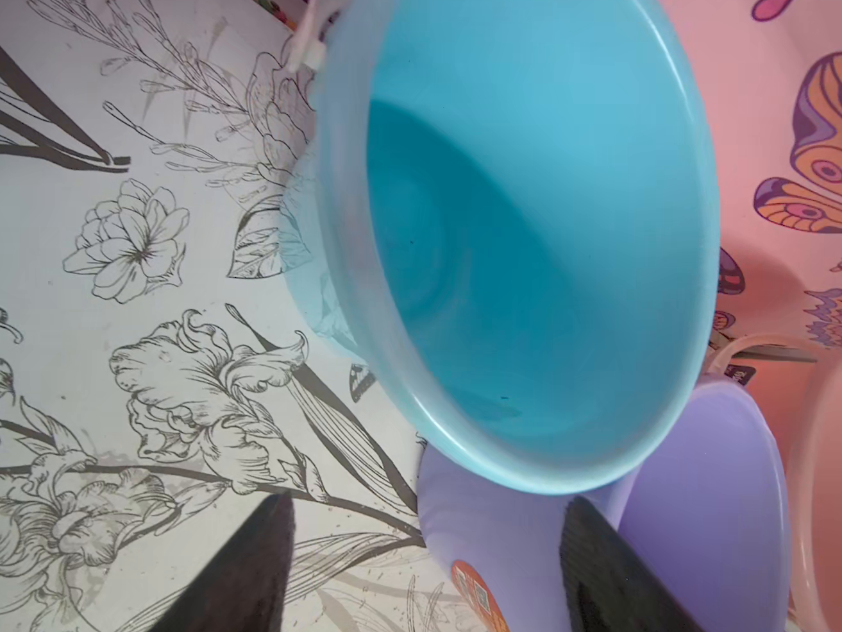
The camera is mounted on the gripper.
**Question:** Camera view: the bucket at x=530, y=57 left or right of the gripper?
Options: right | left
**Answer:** right

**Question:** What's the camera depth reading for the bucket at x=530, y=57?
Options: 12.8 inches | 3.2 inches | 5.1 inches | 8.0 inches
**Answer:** 8.0 inches

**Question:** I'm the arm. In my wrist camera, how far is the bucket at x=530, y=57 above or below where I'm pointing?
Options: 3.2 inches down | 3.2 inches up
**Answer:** 3.2 inches up

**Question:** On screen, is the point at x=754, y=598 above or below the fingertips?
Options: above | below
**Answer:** below

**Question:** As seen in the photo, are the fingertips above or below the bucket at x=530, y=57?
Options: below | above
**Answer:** below

